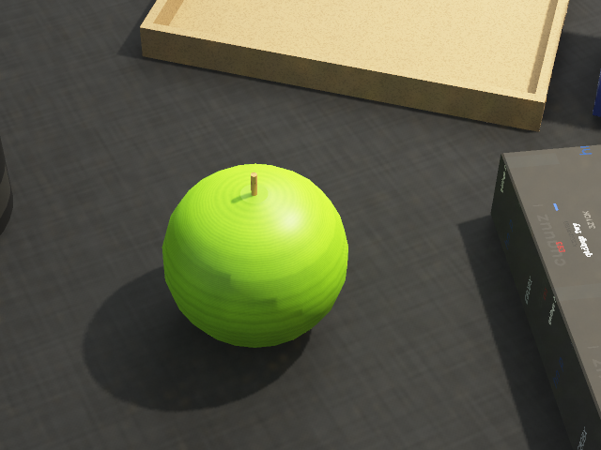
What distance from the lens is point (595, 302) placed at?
48.1 cm

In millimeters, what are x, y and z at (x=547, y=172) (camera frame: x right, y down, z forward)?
(107, -22, 533)

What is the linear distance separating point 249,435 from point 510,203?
0.153 meters

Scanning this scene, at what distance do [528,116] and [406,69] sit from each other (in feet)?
0.234

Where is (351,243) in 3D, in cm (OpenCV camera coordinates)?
(2.3, 0.8, 55.6)

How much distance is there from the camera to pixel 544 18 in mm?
672

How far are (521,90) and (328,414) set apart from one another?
22.4 centimetres

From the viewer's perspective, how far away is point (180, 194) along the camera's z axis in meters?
0.577

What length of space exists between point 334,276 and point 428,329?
0.197ft

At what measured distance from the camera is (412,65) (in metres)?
0.642

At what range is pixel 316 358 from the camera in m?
0.509

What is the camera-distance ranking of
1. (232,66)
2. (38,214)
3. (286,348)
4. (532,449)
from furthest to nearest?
(232,66) → (38,214) → (286,348) → (532,449)

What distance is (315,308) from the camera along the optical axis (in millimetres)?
483

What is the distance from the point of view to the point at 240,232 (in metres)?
0.468

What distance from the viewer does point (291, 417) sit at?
1.602 feet

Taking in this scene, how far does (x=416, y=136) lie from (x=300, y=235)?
0.155 metres

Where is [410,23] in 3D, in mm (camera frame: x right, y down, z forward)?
(60, -109, 667)

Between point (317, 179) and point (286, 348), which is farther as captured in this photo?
point (317, 179)

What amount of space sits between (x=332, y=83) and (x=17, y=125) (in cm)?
15.9

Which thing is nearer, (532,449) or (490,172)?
(532,449)

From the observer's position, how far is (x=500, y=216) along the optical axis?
1.815 feet

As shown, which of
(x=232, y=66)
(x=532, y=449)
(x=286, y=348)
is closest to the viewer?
(x=532, y=449)

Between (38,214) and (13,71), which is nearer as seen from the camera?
(38,214)
